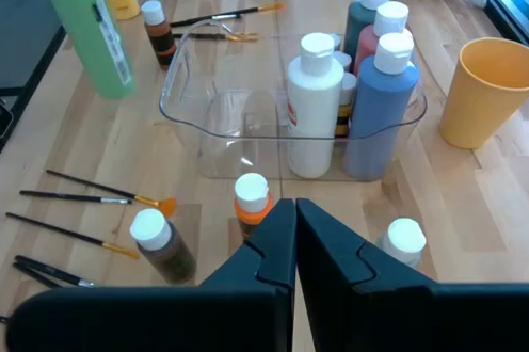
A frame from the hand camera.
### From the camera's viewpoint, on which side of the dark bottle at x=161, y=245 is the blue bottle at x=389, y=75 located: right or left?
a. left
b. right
b.

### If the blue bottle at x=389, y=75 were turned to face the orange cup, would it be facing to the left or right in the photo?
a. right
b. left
a.

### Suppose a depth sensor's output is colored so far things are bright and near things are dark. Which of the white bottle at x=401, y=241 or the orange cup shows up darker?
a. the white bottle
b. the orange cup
a.

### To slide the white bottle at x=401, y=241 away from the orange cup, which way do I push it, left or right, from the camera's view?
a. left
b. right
a.

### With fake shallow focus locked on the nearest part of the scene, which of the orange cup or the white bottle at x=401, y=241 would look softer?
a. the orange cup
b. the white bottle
a.

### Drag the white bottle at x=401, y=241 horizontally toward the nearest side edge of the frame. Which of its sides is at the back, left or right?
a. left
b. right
a.

